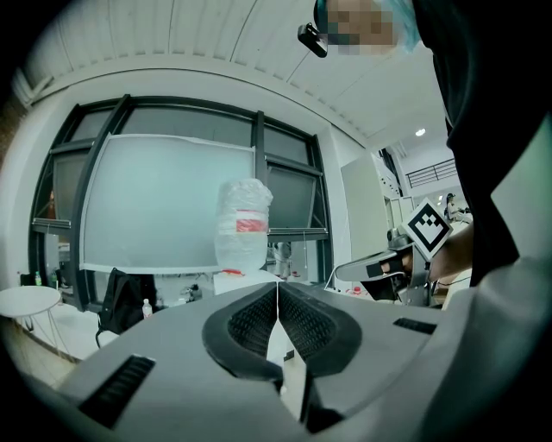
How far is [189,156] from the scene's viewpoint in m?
1.10

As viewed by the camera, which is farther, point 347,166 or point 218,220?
point 347,166

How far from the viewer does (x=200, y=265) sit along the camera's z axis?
1.08 meters

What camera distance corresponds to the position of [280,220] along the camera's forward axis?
4.864 feet

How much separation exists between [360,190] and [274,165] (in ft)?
3.36

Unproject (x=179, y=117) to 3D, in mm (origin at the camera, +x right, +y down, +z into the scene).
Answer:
(-1183, -1230, 1113)

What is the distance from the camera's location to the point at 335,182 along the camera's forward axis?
62.92 inches

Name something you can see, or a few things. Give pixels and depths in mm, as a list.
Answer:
- bottle (243, 229): 582 mm

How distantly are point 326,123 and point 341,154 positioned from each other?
56.2 centimetres

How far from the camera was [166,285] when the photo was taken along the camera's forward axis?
36.62 inches

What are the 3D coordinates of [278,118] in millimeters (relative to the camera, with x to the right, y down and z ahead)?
(10, -1443, 1597)

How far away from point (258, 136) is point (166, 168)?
1.06 m

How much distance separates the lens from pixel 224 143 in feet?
4.16

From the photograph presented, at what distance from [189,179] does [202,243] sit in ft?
2.07

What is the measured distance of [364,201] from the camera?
1251 millimetres

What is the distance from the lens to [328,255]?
1584mm

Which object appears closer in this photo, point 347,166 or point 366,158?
point 366,158

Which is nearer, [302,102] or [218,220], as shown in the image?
[218,220]
